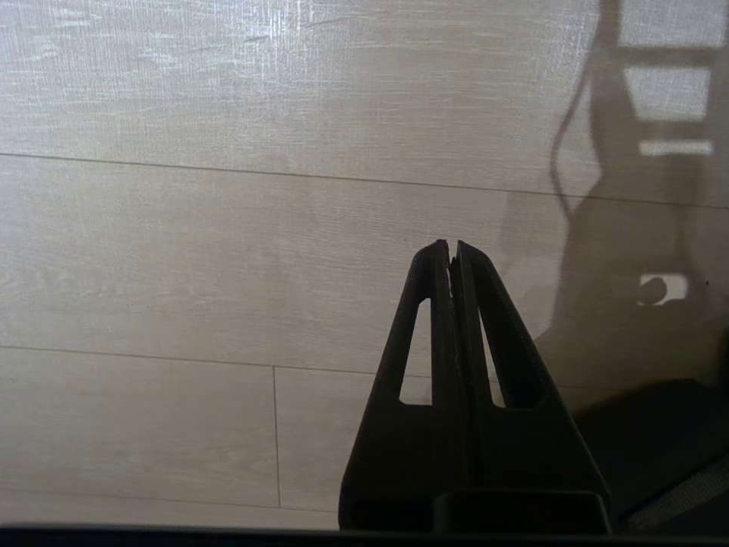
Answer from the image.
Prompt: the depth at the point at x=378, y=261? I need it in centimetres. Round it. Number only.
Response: 46

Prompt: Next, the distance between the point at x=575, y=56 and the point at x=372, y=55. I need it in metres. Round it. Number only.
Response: 0.16

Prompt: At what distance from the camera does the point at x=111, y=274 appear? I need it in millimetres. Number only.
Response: 492

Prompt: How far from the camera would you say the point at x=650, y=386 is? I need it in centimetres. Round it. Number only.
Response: 48

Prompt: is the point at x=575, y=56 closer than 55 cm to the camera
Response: yes

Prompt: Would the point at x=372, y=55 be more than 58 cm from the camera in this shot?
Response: no

